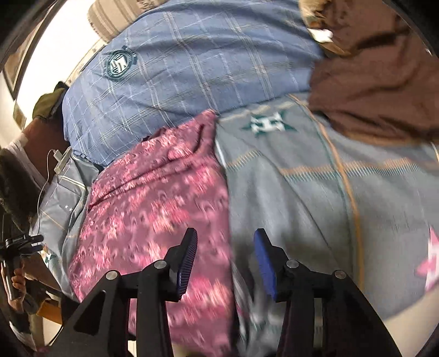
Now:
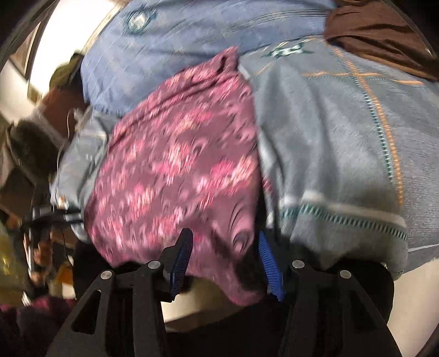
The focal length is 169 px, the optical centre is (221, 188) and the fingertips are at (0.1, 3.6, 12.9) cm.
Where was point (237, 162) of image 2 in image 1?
[214, 284]
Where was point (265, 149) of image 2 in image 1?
[239, 280]
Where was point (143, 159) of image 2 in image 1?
[124, 245]
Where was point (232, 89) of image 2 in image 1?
[208, 185]
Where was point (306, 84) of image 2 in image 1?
[284, 189]
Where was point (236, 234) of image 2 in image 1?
[216, 344]
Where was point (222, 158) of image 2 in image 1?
[200, 271]
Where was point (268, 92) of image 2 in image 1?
[245, 199]
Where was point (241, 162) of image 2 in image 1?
[217, 286]
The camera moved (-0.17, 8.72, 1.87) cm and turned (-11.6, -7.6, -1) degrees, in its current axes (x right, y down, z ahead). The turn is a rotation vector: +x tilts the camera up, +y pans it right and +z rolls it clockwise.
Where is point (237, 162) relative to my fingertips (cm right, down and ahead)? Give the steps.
Match in image 1: (214, 284)
Lens distortion: too large to triangulate
Depth by eye ≈ 14.8 cm
Right of the camera = (x − centre x) × depth / focal length = (237 − 221) × 14.8 / 169 = 1.4 cm
Down from the camera = (y − centre y) × depth / focal length = (162 − 188) × 14.8 / 169 = -2.3 cm
From the fingertips = (right, down, depth) − fingertips = (1.4, -2.3, 14.8) − (0.1, 3.6, 12.9) = (1.3, -5.9, 1.9) cm
If I closed now, would that point be between the fingertips? no
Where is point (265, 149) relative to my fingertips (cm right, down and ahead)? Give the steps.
Match in image 1: (239, 280)
Lens distortion: too large to triangulate
Depth by eye ≈ 13.6 cm
Right of the camera ≈ 3.7 cm
Down from the camera ≈ -3.3 cm
From the fingertips = (right, down, depth) − fingertips = (3.7, -3.3, 13.6) − (0.1, 3.6, 12.9) = (3.6, -6.9, 0.7) cm
If I closed now, would that point be between the fingertips? no
